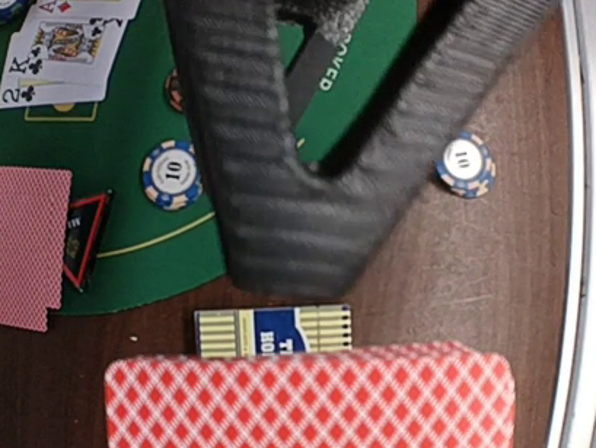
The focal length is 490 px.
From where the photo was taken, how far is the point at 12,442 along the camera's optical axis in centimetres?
27.9

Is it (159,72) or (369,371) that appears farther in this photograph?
(159,72)

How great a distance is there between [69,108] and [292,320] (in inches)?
8.20

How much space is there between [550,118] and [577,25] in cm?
9.8

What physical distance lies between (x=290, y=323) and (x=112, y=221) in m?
0.131

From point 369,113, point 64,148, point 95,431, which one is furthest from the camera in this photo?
point 64,148

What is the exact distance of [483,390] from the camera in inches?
2.65

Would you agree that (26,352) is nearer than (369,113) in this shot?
No

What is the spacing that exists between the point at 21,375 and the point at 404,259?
26.9 cm

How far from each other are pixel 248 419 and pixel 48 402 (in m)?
0.284

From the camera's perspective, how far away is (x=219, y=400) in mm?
68

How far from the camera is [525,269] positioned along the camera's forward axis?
0.309m

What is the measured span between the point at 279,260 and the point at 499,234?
293 millimetres

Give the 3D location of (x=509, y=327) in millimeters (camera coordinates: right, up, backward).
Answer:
(142, -67, -303)

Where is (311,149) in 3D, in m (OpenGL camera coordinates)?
(0.008, 0.047, -0.310)

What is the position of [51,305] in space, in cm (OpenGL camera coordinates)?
(-15.8, -5.0, -28.4)

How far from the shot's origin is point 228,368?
6.9cm

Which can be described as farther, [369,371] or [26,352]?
[26,352]

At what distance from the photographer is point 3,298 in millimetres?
287

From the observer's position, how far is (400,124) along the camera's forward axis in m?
0.049

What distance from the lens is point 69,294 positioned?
0.959ft

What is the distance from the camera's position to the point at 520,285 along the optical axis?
307 millimetres

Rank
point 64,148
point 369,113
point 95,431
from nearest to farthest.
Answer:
point 369,113 < point 95,431 < point 64,148
